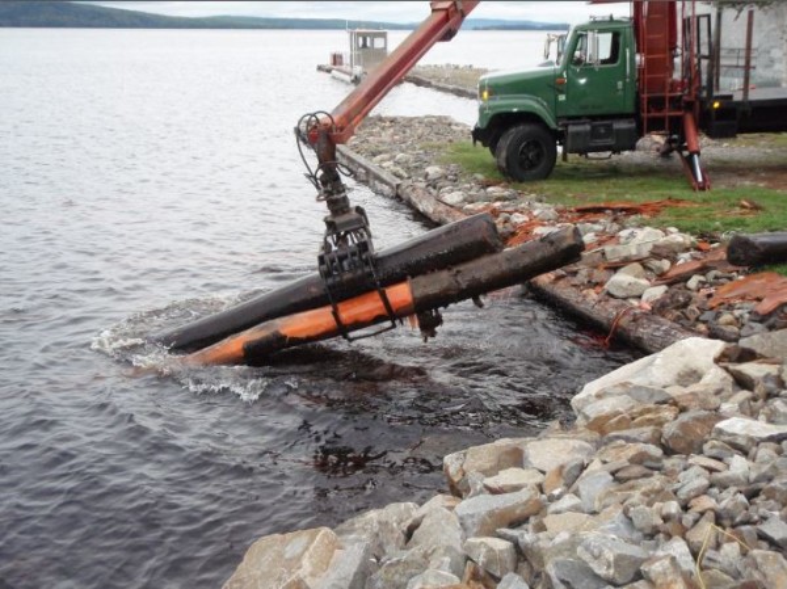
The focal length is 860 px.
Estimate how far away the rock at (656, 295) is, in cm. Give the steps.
Opposite edges: (640, 300), (667, 286)
True size ≈ 38.5 cm
Size in pixels = √((667 − 640)² + (300 − 286)²) = 30 px
Depth = focal length × true size ÷ size in pixels = 860 × 38.5 ÷ 30 = 1103.7 cm
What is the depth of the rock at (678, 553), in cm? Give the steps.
Opposite edges: (661, 545), (695, 572)
True size ≈ 25.0 cm
Size in pixels = √((695 − 661)² + (572 − 545)²) = 43 px
Depth = focal length × true size ÷ size in pixels = 860 × 25.0 ÷ 43 = 500.0 cm
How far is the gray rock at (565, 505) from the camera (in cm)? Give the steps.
Opposite edges: (547, 509), (582, 506)
True size ≈ 24.4 cm
Size in pixels = √((582 − 547)² + (509 − 506)²) = 35 px
Depth = focal length × true size ÷ size in pixels = 860 × 24.4 ÷ 35 = 599.5 cm
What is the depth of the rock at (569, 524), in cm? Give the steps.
Opposite edges: (543, 523), (596, 520)
True size ≈ 34.8 cm
Size in pixels = √((596 − 543)² + (523 − 520)²) = 53 px
Depth = focal length × true size ÷ size in pixels = 860 × 34.8 ÷ 53 = 564.7 cm
